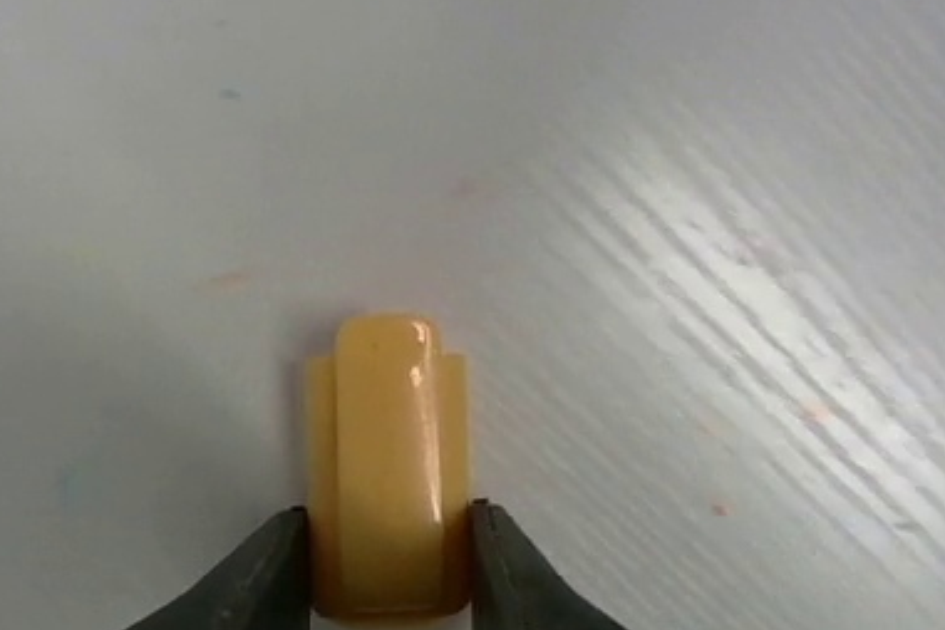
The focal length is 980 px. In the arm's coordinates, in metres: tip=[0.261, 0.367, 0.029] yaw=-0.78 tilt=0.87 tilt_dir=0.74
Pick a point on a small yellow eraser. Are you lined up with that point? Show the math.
Small yellow eraser: at (388, 395)
Going straight down, the gripper lands at: (389, 530)
Error right in the image ≈ 0.000 m
Error up in the image ≈ 0.020 m
Image right, in the arm's axes = (cos(yaw), sin(yaw)) = (cos(-0.78), sin(-0.78)) = (0.711, -0.703)
Image up, in the arm's axes = (-sin(yaw), cos(yaw)) = (0.703, 0.711)
Move = error right × image right + error up × image up = 0.000 × (0.711, -0.703) + 0.020 × (0.703, 0.711) = (0.014, 0.014) m
New position = tip + move = (0.261, 0.367) + (0.014, 0.014) = (0.275, 0.381) m
Distance to move = √(0.014² + 0.014²) = 0.01980 m
Lined up (within 0.02 m)? 0.01980 < 0.02, so yes
